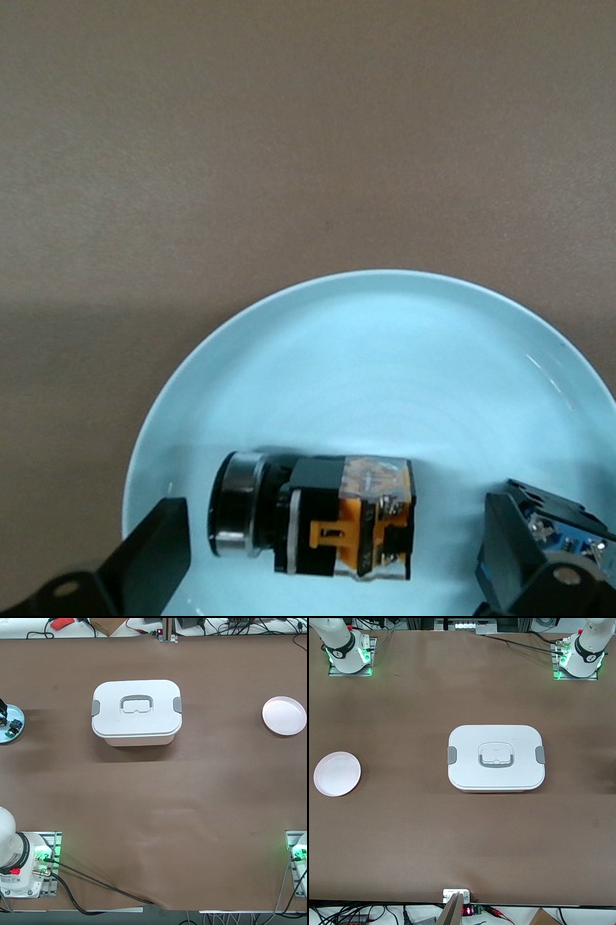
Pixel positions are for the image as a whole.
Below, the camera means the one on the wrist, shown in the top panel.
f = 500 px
* **measured fingertip distance to the switch at pixel (316, 515) (cm):** 1.0
